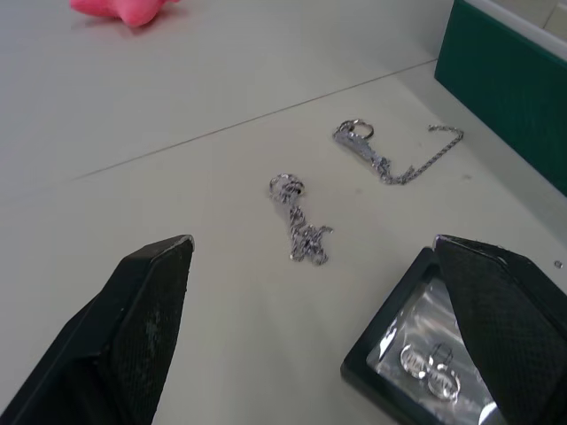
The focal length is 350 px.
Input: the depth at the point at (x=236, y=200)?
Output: 8.4in
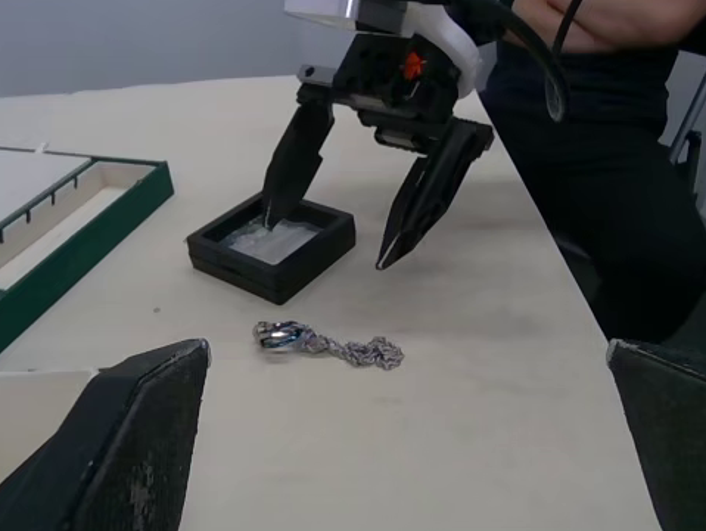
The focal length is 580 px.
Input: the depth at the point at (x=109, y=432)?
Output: 2.6in
